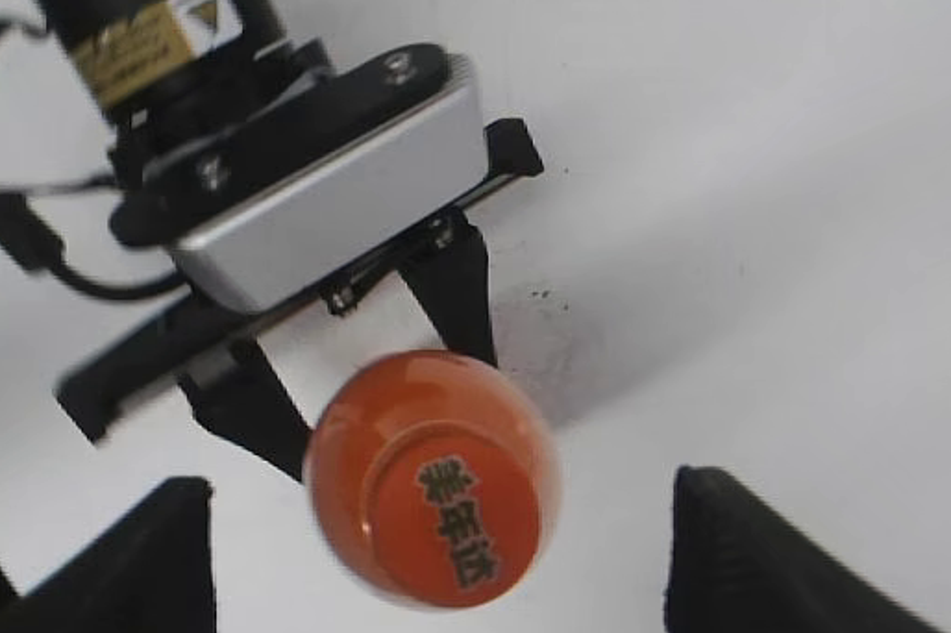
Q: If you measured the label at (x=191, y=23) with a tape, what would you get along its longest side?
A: About 4.4 cm.
